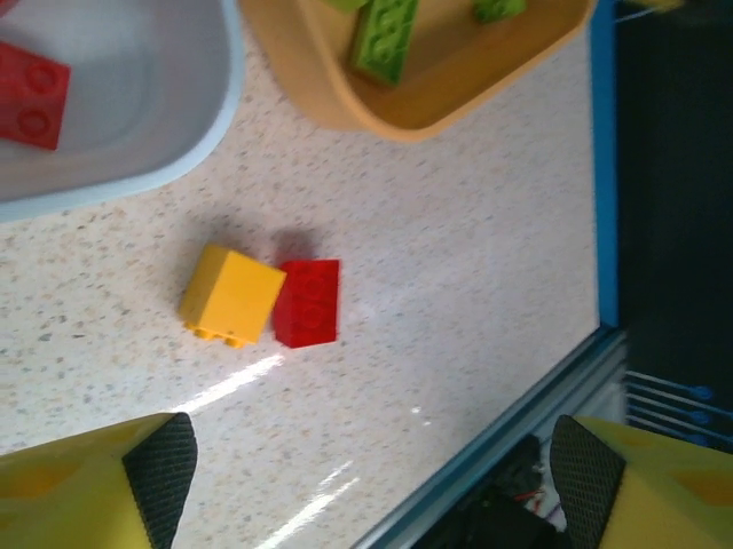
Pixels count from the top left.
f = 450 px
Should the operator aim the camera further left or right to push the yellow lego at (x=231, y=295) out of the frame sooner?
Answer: right
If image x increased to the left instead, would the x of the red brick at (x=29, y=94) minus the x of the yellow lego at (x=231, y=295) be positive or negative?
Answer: positive
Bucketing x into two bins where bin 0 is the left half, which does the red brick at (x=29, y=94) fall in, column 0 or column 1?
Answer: column 0
